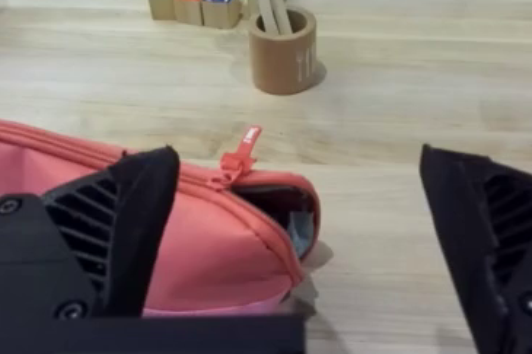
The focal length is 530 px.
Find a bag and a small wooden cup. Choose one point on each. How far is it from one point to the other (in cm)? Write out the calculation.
Bag: at (242, 225), depth ≈ 25.5 cm
Small wooden cup: at (284, 64), depth ≈ 44.5 cm
Difference in the image plane ≈ 9.6 cm
Depth difference = 44.5 - 25.5 = 19.0 cm
Distance = √(difference in the image plane² + depth difference²) = √(9.6² + 19.0²) = 21.3 cm
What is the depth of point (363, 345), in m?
0.293
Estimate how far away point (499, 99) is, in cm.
45.8
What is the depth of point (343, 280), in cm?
32.4
